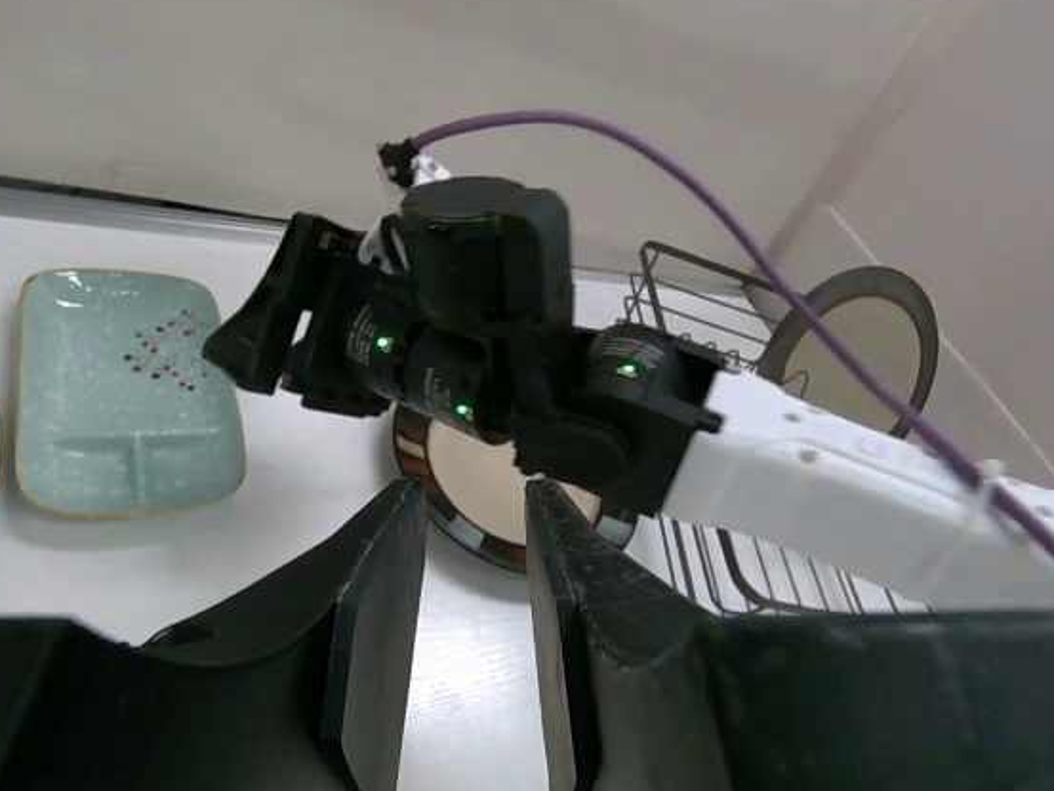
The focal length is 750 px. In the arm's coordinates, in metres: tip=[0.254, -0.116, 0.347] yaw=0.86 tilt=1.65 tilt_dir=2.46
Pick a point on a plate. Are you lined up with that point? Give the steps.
Plate: at (128, 425)
Spot straight below the gripper: below the picture
Error right in the picture ≈ -0.127 m
Error up in the picture ≈ 0.250 m
Picture right, in the arm's axes = (cos(yaw), sin(yaw)) = (cos(0.86), sin(0.86)) = (0.652, 0.758)
Picture up, in the arm's axes = (-sin(yaw), cos(yaw)) = (-0.758, 0.652)
Move = error right · picture right + error up · picture up = -0.127 · (0.652, 0.758) + 0.250 · (-0.758, 0.652) = (-0.272, 0.067) m
New position = tip + move = (0.254, -0.116) + (-0.272, 0.067) = (-0.018, -0.049) m
Distance to move = √((-0.272)² + 0.067²) = 0.280 m
Lined up (within 0.02 m)? 0.280 ≥ 0.02, so no
